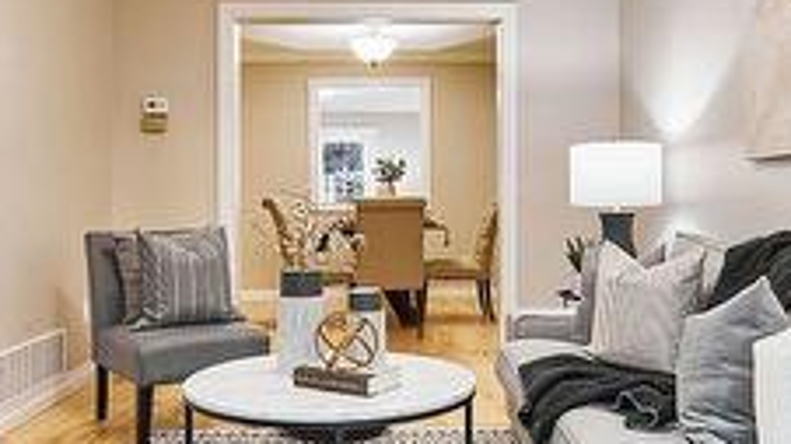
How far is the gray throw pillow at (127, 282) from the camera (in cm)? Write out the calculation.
Edges: (123, 232), (137, 322)
Real size ≈ 40.2 cm
Apparent size = sqrt((137 - 123)^2 + (322 - 232)^2) = 91 px
Focal length ≈ 900 px
Distance from the camera = focal length * real size / apparent size = 900 * 40.2 / 91 = 397.6 cm
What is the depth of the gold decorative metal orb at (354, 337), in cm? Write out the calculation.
Edges: (316, 339), (383, 339)
Real size ≈ 19.7 cm
Apparent size = 383 - 316 = 67 px
Distance from the camera = focal length * real size / apparent size = 900 * 19.7 / 67 = 264.6 cm
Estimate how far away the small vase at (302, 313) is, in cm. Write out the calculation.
Edges: (300, 268), (293, 370)
Real size ≈ 30.8 cm
Apparent size = sqrt((300 - 293)^2 + (370 - 268)^2) = 102 px
Distance from the camera = focal length * real size / apparent size = 900 * 30.8 / 102 = 271.8 cm
